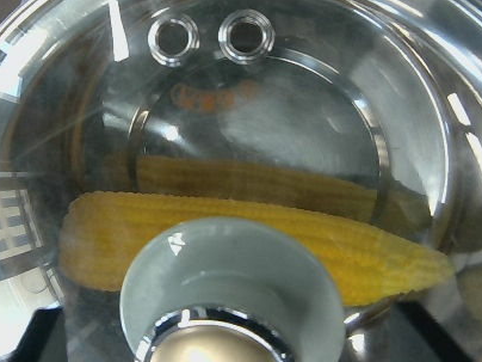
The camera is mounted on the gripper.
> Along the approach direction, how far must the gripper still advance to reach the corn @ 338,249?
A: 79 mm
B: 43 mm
A
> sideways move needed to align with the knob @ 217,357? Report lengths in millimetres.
left by 4 mm
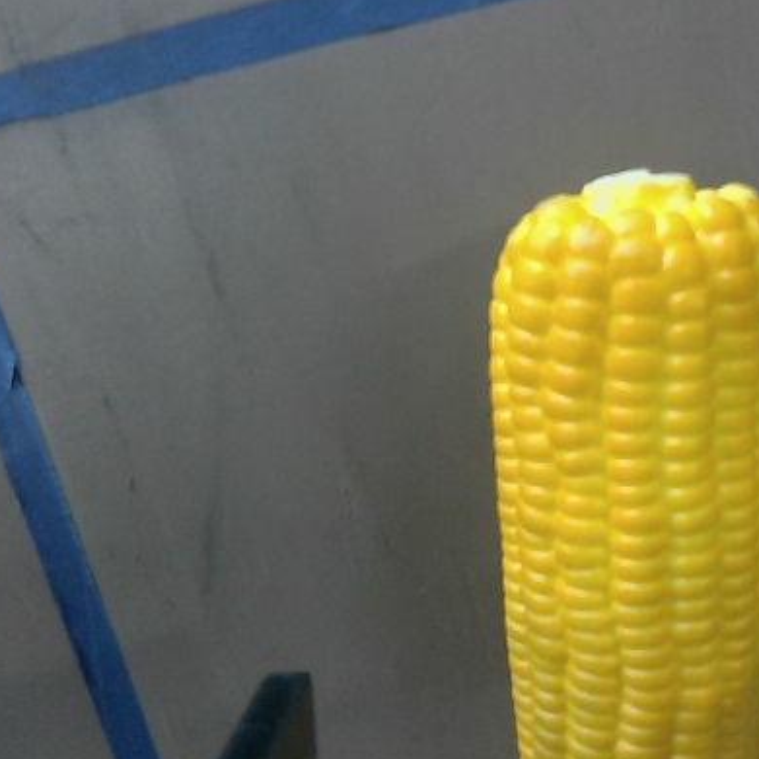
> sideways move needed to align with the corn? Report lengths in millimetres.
right by 7 mm
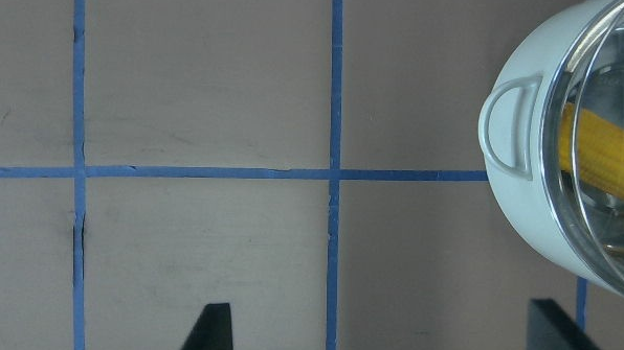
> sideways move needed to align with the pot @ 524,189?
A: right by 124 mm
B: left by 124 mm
A
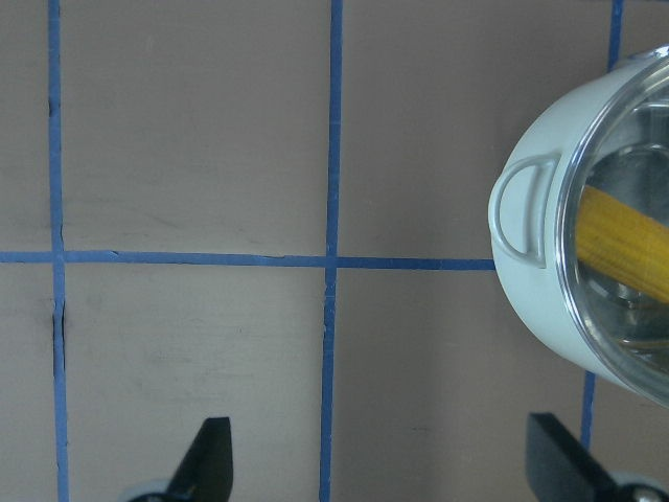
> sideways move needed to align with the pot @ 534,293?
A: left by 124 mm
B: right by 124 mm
B
